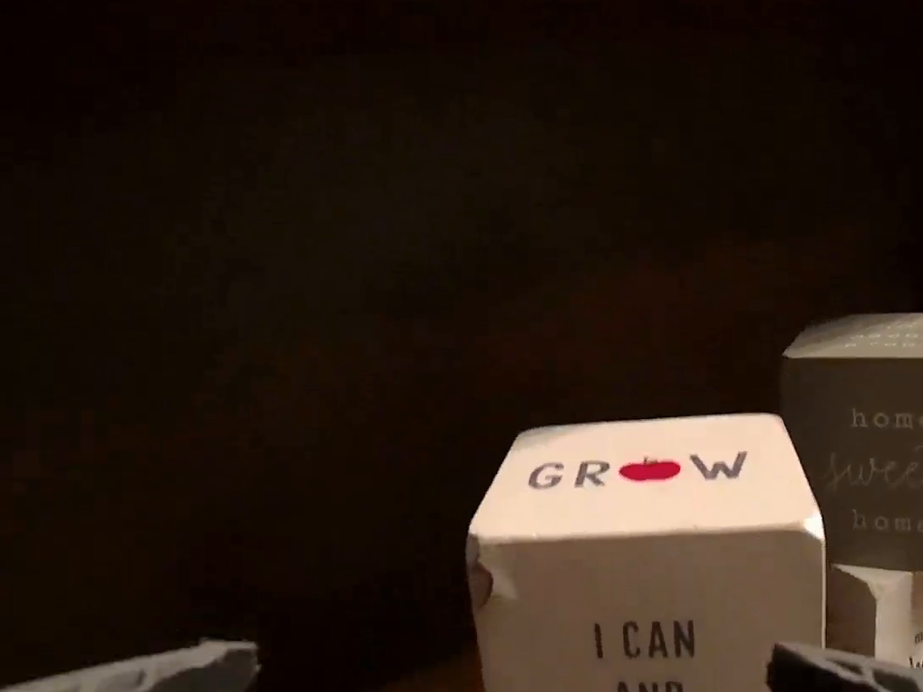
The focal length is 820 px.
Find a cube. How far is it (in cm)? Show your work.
Location: (648, 557)
Edges: (474, 626), (823, 612)
Apparent size = √((823 - 474)² + (626 - 612)²) = 349 px
Real size ≈ 7.2 cm
Distance = focal length × real size / apparent size = 820 × 7.2 / 349 = 16.9 cm
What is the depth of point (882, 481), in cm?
27.5
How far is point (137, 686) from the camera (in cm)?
9.0
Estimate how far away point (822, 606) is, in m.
0.16
